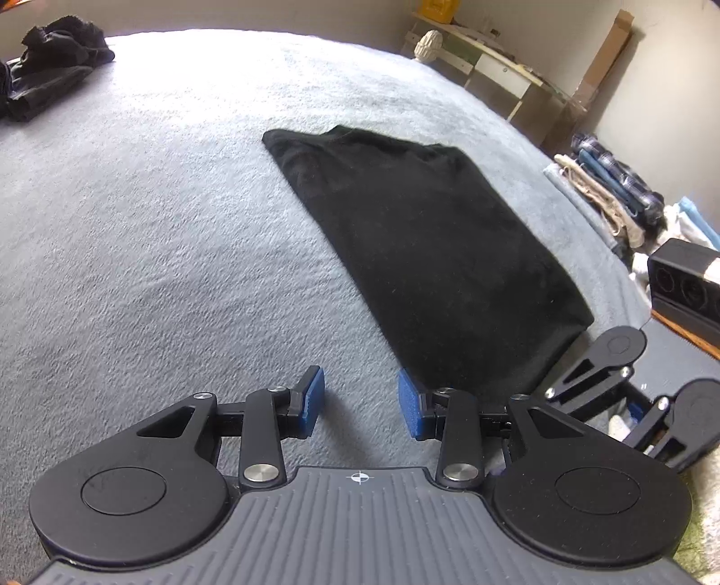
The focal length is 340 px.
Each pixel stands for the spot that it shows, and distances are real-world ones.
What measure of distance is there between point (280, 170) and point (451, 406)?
28.6 cm

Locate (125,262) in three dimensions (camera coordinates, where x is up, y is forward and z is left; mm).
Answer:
(26, 191, 163)

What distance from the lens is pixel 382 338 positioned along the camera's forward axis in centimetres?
25.5

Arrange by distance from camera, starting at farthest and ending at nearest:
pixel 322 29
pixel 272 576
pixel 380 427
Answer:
pixel 322 29
pixel 380 427
pixel 272 576

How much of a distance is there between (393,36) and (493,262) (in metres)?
1.61

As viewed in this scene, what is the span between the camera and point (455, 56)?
1.22m

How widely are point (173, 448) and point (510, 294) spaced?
31.8cm

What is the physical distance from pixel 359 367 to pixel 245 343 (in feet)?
0.26

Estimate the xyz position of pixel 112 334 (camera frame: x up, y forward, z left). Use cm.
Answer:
(-2.1, 16.8, 15.5)

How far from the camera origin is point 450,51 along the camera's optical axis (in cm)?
122.7

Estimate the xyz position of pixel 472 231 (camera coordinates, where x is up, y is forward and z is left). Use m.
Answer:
(0.073, 0.339, -0.118)

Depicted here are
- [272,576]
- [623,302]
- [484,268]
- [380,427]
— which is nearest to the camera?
[272,576]

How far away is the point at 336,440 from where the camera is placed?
198 mm

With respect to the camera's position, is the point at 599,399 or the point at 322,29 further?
the point at 322,29

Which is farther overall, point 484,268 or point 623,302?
point 623,302

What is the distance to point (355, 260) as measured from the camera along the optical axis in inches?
10.78

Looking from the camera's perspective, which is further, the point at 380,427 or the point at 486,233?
the point at 486,233

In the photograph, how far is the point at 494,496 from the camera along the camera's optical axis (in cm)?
5.4

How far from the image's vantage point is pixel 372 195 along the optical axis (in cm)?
31.5

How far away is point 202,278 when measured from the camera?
0.22m

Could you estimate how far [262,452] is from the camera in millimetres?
70

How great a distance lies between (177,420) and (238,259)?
0.583ft

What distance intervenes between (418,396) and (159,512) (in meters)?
0.09
